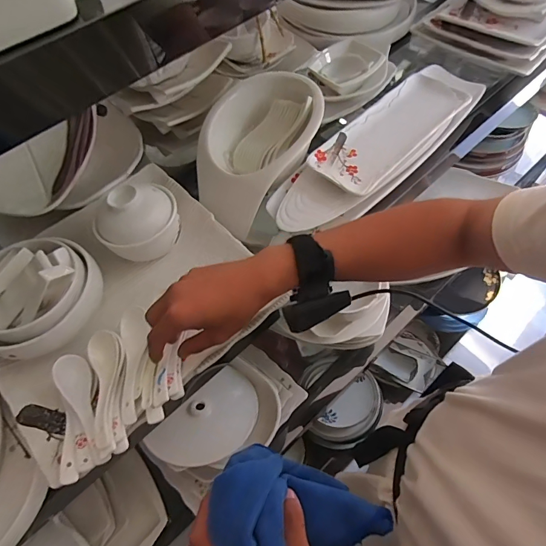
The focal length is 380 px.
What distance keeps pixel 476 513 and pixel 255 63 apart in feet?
2.685

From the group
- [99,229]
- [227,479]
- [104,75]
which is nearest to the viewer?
[227,479]

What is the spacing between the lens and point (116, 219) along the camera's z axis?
492 millimetres

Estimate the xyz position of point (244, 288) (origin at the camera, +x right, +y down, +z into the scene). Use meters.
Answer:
(-0.026, 0.015, 0.361)

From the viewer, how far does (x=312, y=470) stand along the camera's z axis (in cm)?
33.2

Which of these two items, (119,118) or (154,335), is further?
(119,118)

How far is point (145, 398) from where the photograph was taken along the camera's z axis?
1.341 ft

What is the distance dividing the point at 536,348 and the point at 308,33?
2.630ft

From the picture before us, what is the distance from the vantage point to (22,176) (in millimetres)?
507

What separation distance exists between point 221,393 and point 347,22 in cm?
79.5

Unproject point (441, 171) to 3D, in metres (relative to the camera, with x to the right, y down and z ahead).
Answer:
(0.356, -0.212, 0.780)

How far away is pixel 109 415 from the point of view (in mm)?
405

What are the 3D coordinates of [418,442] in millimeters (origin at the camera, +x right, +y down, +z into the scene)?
(148, 172, 367)

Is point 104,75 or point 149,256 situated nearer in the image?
point 149,256

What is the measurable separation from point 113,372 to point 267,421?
36.1 cm

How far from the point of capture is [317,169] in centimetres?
58.1

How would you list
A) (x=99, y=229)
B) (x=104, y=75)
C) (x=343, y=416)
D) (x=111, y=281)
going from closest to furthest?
(x=99, y=229) < (x=111, y=281) < (x=104, y=75) < (x=343, y=416)

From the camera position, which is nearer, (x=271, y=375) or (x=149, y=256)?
(x=149, y=256)

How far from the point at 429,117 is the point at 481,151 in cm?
44.7

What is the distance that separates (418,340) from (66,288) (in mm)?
1088

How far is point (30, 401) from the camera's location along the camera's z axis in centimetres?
45.0

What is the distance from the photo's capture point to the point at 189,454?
63.4cm

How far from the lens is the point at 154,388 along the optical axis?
1.356 ft
